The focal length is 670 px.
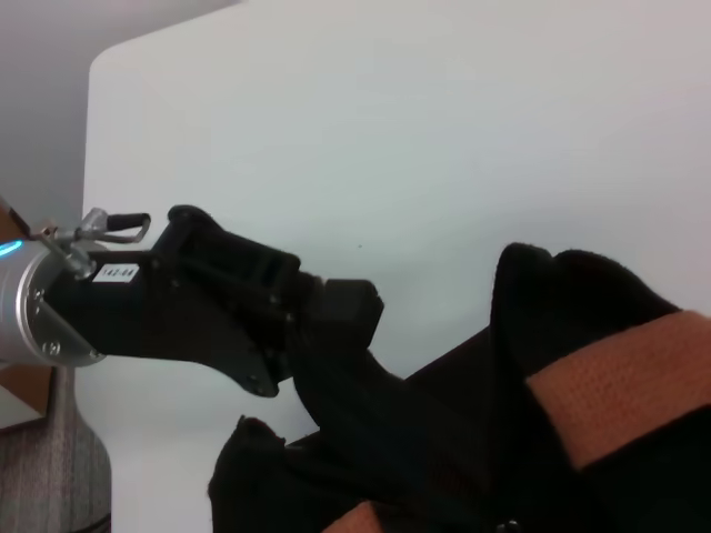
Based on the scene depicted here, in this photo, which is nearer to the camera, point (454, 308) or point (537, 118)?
point (454, 308)

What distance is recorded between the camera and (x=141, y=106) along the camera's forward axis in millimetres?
582

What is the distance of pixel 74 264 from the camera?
0.754 feet

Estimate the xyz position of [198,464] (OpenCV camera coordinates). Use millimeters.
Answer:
(-89, 106, 366)

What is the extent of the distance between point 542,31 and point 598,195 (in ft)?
0.582

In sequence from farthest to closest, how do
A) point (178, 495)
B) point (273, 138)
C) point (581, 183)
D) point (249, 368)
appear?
1. point (273, 138)
2. point (581, 183)
3. point (178, 495)
4. point (249, 368)

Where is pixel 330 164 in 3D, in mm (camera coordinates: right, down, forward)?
(-24, -75, 489)

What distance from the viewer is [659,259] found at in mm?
385

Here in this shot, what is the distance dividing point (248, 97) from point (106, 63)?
0.172 m

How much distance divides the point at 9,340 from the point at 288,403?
167mm

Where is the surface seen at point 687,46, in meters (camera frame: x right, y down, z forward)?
(0.231, -0.159, 0.485)

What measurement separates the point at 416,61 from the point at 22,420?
3.664ft

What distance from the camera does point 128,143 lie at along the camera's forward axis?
21.81 inches

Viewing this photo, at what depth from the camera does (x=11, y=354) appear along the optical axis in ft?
0.812

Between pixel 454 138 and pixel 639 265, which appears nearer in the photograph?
pixel 639 265

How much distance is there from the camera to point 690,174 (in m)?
0.417

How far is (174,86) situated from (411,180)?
0.836ft

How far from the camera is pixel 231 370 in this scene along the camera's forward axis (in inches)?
9.03

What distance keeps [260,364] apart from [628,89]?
36.8 cm

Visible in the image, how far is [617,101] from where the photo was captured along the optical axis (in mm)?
467

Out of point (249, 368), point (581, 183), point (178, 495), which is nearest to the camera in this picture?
point (249, 368)

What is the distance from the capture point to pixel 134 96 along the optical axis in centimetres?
59.4

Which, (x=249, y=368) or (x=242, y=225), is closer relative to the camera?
(x=249, y=368)
